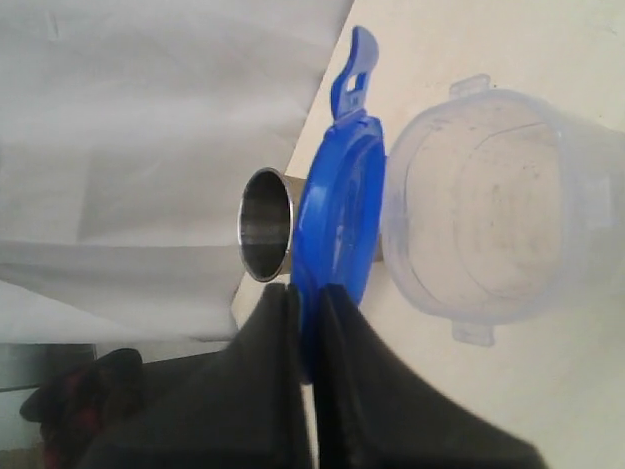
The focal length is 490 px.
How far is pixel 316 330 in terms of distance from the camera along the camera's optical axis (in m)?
0.101

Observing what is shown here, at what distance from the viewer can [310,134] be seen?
1.854ft

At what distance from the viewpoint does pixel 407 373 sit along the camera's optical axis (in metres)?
0.079

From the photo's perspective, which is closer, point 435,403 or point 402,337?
point 435,403

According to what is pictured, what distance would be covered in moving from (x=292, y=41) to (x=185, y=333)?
0.401m

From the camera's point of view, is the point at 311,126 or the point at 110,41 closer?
the point at 110,41

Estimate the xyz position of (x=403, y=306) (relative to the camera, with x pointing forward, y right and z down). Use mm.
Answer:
(430, 79, 62)

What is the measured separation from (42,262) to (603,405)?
1.678 ft

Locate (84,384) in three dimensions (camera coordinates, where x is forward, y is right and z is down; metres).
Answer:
(0.773, -0.349, 0.229)

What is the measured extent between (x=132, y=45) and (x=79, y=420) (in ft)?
1.791

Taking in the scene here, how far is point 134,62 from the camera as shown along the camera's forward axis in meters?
0.449

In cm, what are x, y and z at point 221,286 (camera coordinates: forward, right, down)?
(68.1, -12.5, 7.1)

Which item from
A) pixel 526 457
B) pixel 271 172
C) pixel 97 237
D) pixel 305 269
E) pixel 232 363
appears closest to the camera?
pixel 526 457

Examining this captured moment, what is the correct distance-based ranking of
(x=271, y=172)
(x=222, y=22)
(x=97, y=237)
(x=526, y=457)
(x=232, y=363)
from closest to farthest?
1. (x=526, y=457)
2. (x=232, y=363)
3. (x=271, y=172)
4. (x=222, y=22)
5. (x=97, y=237)

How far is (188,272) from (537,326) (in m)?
0.432

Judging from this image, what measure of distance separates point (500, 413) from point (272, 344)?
31.3 cm

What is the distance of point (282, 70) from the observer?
51.9 cm

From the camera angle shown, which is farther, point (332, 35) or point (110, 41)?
point (332, 35)

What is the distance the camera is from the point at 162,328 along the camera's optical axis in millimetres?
651

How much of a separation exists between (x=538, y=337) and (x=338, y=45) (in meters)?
0.355

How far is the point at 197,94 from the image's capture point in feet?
1.619

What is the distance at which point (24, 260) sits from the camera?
0.512m

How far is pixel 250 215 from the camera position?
423 mm
